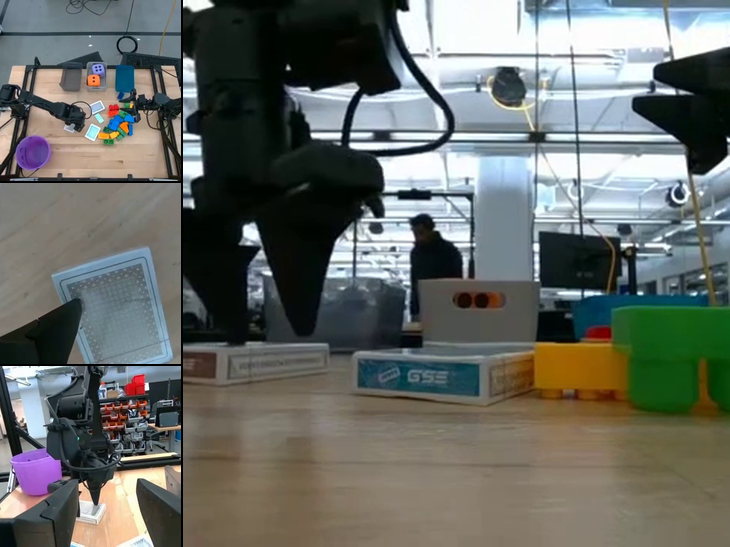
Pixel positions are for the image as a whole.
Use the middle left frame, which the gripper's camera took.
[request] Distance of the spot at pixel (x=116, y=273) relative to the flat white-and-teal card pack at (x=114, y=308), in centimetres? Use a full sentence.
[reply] The flat white-and-teal card pack at (x=114, y=308) and the spot at pixel (x=116, y=273) sit about 2.5 centimetres from each other.
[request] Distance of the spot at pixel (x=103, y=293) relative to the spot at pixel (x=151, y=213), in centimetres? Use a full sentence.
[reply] The spot at pixel (x=151, y=213) and the spot at pixel (x=103, y=293) sit about 6.1 centimetres from each other.
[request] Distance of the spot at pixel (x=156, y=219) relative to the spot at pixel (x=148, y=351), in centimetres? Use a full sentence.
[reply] The spot at pixel (x=148, y=351) and the spot at pixel (x=156, y=219) sit about 9.4 centimetres from each other.
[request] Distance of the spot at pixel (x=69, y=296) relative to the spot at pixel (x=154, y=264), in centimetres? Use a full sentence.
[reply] The spot at pixel (x=154, y=264) and the spot at pixel (x=69, y=296) sit about 6.2 centimetres from each other.
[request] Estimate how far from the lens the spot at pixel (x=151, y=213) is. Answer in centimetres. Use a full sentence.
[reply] The camera is separated from the spot at pixel (x=151, y=213) by 10.1 centimetres.
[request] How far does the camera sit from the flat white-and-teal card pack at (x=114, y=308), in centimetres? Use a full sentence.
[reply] From the lens, the flat white-and-teal card pack at (x=114, y=308) is about 10.9 centimetres away.
